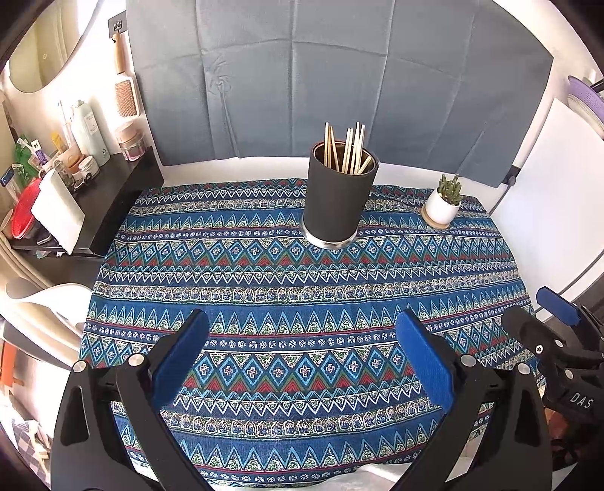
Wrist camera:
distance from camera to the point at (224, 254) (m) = 0.410
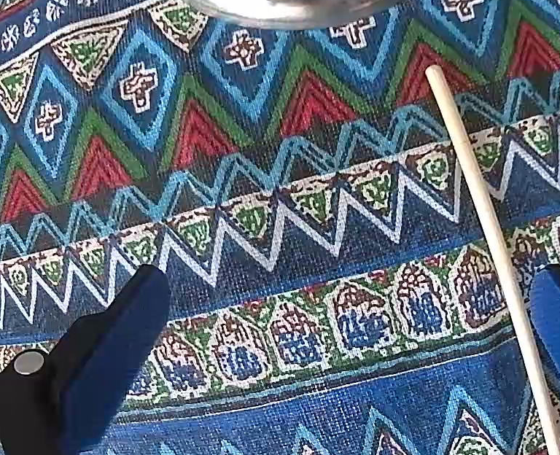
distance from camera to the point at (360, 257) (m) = 0.128
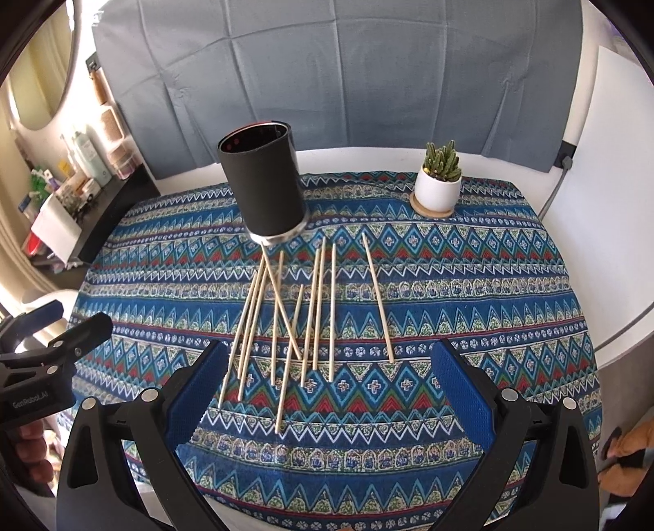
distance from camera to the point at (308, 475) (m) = 0.203
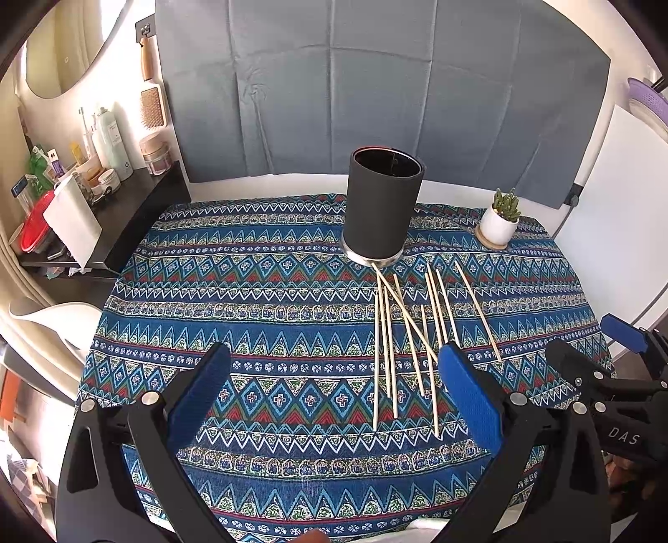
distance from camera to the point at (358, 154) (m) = 0.353
